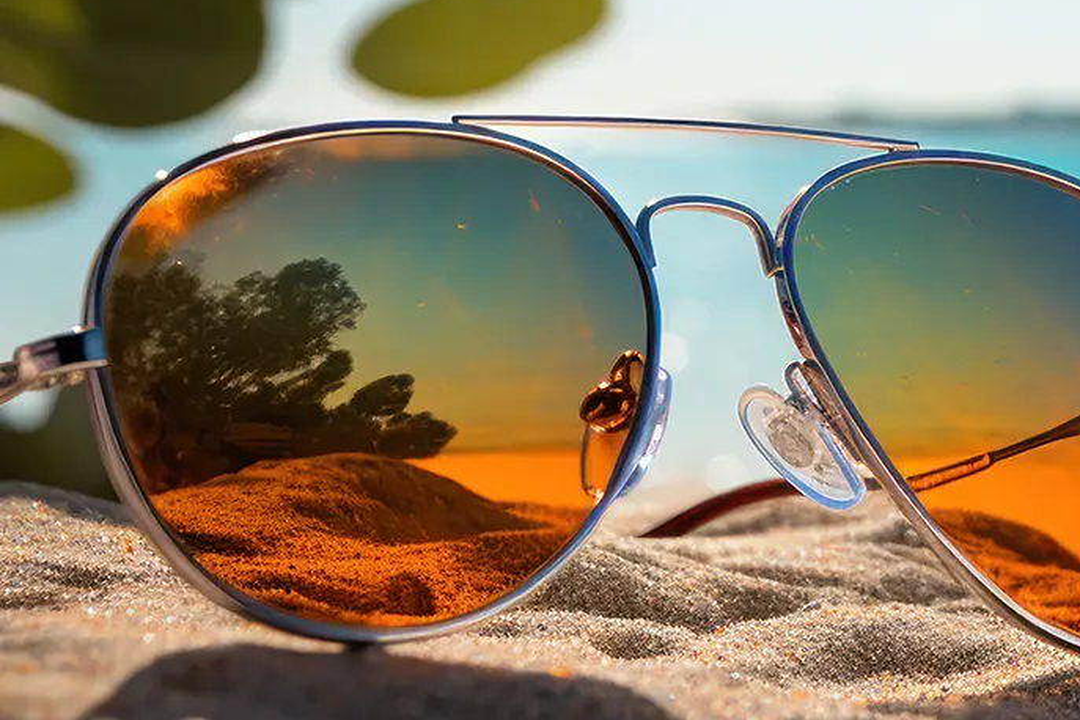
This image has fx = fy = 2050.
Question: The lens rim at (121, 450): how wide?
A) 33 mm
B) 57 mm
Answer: B

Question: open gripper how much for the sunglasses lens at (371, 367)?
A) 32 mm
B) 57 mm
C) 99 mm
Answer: B

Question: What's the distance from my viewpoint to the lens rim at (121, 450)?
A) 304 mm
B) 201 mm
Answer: B

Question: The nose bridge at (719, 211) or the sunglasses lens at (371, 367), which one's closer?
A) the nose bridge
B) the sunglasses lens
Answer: B

